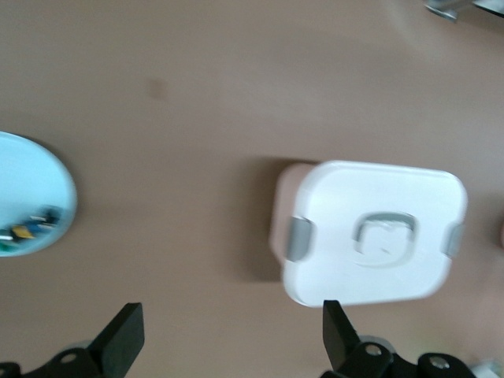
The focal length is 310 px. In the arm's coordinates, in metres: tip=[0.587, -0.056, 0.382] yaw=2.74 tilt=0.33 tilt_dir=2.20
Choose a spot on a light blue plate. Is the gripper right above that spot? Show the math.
Light blue plate: pixel (35, 180)
Spot straight below the gripper: (184, 174)
Error right in the image: about -0.220 m
Error up in the image: about 0.009 m
Image right, in the arm's axes = (cos(yaw), sin(yaw)) = (cos(2.74), sin(2.74)) = (-0.920, 0.391)
Image up, in the arm's axes = (-sin(yaw), cos(yaw)) = (-0.391, -0.920)
Move = error right * image right + error up * image up = -0.220 * (-0.920, 0.391) + 0.009 * (-0.391, -0.920) = (0.199, -0.094) m
Target = tip + move = (0.587, -0.056) + (0.199, -0.094) = (0.786, -0.150) m
Distance to move = sqrt(0.199^2 + (-0.094)^2) = 0.220 m
Lined up (within 0.02 m)? 0.220 >= 0.02, so no
